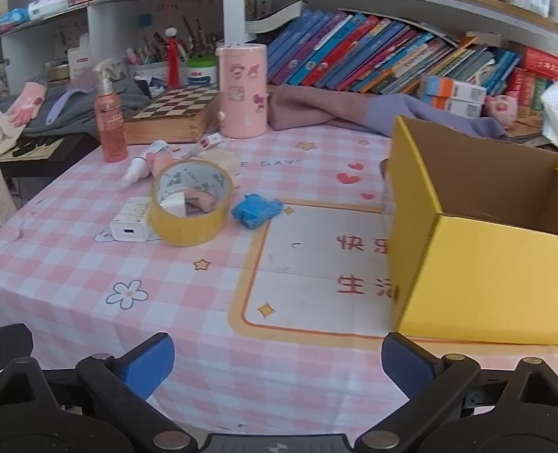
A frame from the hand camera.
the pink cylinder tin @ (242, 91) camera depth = 566 mm
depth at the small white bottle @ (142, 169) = 470 mm
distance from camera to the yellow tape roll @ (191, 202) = 408 mm
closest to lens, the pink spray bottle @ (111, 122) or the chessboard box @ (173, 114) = the pink spray bottle
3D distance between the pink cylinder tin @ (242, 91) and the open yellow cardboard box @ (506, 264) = 486 mm
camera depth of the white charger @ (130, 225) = 356 mm
